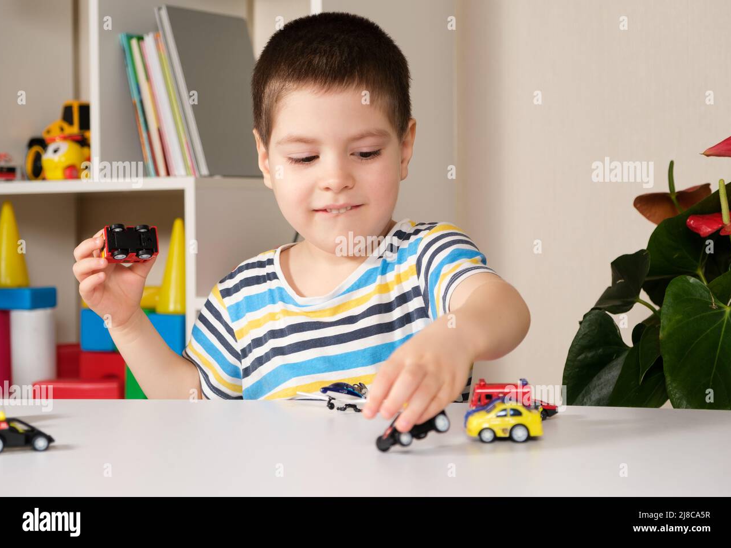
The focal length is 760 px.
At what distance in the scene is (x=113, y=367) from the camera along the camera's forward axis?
165cm

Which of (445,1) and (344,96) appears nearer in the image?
(344,96)

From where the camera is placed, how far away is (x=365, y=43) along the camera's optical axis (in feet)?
3.10

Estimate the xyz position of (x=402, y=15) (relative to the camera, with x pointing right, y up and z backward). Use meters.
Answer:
(0.07, 0.52, -1.53)

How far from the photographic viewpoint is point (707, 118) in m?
1.44

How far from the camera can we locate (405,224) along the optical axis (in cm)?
103

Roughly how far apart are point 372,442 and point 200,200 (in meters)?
1.09

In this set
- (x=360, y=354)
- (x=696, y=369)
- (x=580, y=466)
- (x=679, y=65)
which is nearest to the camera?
(x=580, y=466)

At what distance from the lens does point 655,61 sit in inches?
58.5

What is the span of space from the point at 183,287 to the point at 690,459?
1294 millimetres

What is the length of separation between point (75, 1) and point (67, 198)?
20.3 inches

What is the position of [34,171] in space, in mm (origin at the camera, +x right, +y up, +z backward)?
(-776, 241, -1772)

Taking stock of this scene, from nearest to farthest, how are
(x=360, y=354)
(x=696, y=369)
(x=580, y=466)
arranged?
(x=580, y=466)
(x=696, y=369)
(x=360, y=354)

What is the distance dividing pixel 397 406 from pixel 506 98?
132cm

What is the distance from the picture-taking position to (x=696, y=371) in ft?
2.62

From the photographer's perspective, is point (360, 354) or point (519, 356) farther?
point (519, 356)

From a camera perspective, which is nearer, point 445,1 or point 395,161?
point 395,161

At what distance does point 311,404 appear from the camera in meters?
0.61

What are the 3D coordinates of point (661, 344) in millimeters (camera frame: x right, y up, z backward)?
(315, -75, -805)

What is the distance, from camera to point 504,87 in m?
1.64

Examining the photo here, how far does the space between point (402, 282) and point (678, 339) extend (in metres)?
0.34

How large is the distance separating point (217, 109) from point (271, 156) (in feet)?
2.44

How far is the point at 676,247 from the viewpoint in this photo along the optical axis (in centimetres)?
98
